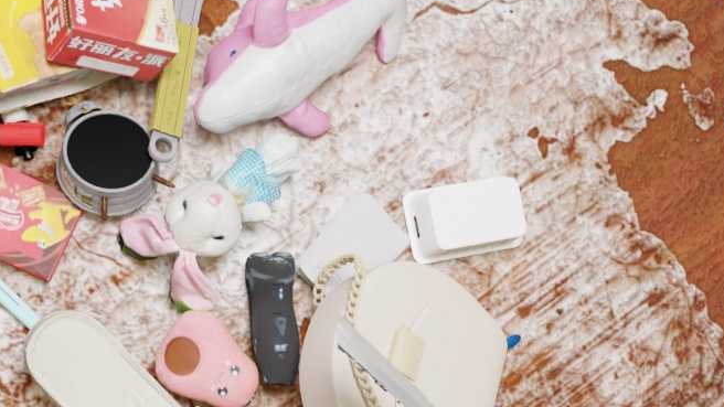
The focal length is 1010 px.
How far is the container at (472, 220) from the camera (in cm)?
109.4
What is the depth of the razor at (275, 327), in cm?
103.5
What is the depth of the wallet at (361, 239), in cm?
107.8
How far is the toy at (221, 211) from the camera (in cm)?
101.4
